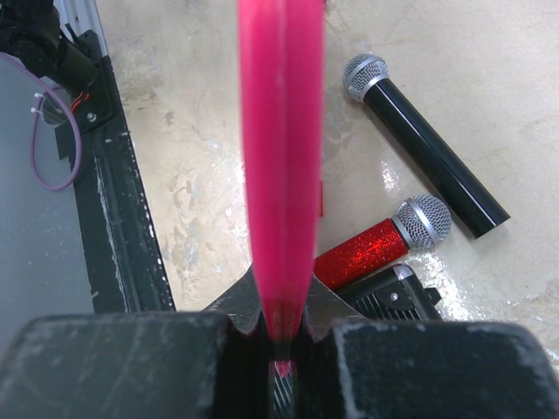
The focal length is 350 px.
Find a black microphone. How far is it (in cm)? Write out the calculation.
Pixel: (368, 83)
Edge pixels: (351, 59), (490, 230)
Size in pixels = √((490 − 351)² + (230 − 59)²) = 220 px
True size ≈ 22.3 cm
Depth = focal length × true size ÷ size in pixels = 350 × 22.3 ÷ 220 = 35.5 cm
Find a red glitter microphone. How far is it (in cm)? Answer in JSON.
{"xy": [420, 224], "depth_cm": 30.3}
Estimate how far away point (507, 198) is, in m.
0.328
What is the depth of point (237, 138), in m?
0.446
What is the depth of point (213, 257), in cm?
41.4
